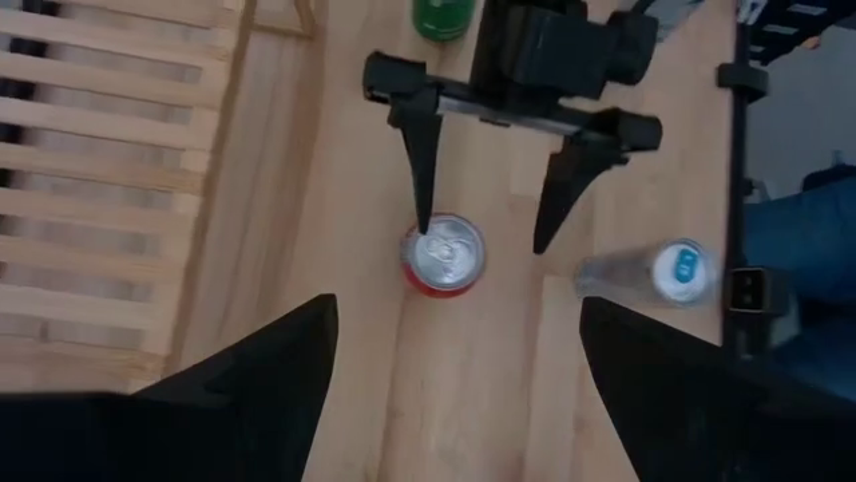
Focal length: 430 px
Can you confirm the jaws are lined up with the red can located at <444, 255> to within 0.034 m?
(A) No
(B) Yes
A
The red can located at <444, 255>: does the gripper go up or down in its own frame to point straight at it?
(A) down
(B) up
A
